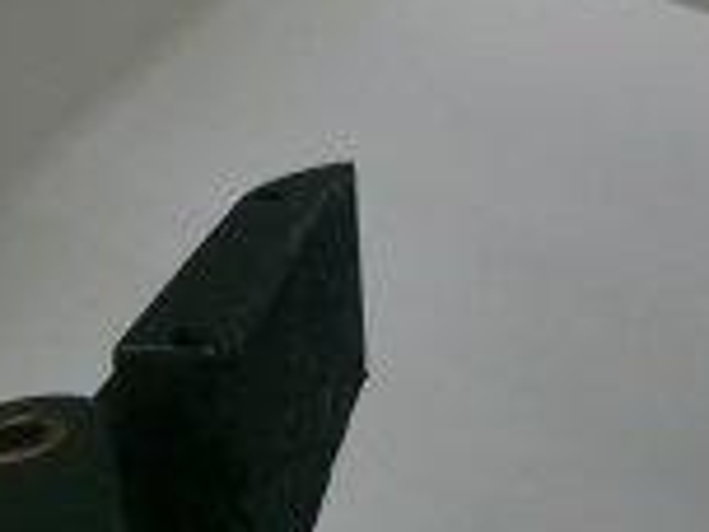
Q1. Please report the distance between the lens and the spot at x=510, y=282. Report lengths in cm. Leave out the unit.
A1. 19.0

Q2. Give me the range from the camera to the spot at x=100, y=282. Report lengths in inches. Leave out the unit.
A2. 8.0

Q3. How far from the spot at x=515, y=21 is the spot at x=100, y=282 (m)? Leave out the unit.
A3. 0.106

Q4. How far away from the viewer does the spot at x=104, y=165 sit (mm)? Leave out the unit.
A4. 222

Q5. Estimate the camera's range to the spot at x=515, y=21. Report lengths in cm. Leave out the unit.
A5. 23.2

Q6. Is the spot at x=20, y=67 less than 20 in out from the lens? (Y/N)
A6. Y

